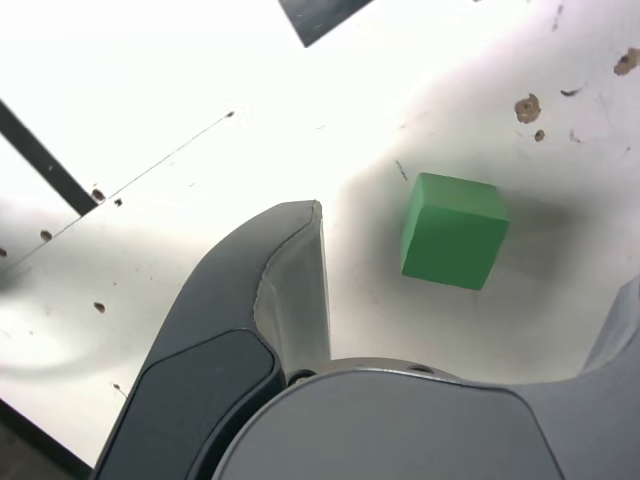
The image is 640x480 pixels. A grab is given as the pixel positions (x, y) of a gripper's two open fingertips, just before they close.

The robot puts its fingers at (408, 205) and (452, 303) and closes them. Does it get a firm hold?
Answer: No

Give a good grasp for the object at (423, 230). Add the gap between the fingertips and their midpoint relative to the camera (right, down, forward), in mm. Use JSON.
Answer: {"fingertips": [[381, 207], [517, 224]], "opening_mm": 69, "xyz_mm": [68, -13, 202]}

